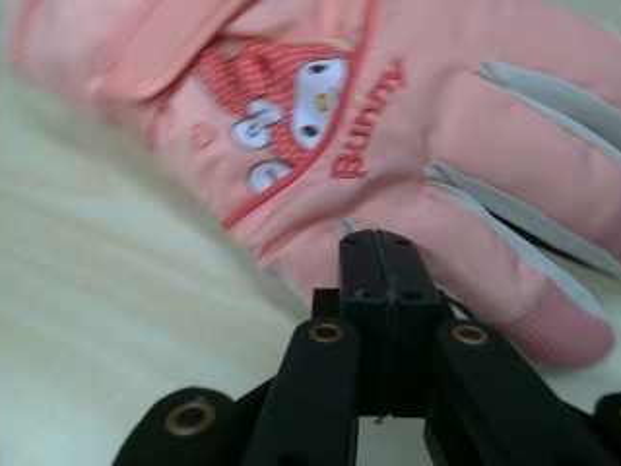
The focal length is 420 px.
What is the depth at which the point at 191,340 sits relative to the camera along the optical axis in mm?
129

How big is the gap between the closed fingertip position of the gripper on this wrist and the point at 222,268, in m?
0.05

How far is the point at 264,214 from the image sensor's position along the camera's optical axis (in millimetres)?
113

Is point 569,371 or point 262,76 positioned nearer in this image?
point 569,371

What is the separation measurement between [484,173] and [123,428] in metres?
0.12

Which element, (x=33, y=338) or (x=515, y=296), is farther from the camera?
(x=33, y=338)

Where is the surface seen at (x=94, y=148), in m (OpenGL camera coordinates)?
(-0.081, 0.032, -0.162)

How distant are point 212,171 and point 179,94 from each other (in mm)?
25

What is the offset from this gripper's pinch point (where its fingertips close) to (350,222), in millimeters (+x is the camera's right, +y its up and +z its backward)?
(-4, 9, -1)

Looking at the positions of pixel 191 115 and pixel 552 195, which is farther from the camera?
pixel 191 115

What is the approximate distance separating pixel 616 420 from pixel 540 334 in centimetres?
4.3

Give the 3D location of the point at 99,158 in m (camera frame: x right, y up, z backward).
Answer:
(-0.078, 0.028, -0.160)

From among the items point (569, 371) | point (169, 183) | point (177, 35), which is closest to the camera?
point (569, 371)

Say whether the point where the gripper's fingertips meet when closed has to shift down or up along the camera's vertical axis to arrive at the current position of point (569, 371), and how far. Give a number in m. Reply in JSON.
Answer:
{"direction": "down", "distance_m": 0.026}

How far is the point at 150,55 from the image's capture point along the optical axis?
0.12m

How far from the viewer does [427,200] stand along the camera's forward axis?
0.11 m

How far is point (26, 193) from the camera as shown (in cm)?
15.6

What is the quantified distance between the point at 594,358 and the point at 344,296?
0.209 ft

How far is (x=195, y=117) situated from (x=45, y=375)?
0.290 feet

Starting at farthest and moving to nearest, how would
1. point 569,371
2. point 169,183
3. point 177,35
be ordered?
1. point 169,183
2. point 177,35
3. point 569,371

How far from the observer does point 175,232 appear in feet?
0.48

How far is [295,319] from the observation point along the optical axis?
4.76 inches

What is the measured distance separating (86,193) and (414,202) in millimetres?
116

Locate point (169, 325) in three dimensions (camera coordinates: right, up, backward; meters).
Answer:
(-0.043, -0.028, -0.132)

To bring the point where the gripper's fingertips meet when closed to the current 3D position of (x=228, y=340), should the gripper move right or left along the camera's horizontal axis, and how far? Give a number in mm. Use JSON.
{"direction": "left", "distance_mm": 39}

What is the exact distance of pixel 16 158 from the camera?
16.3 cm

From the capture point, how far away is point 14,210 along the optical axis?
0.15m
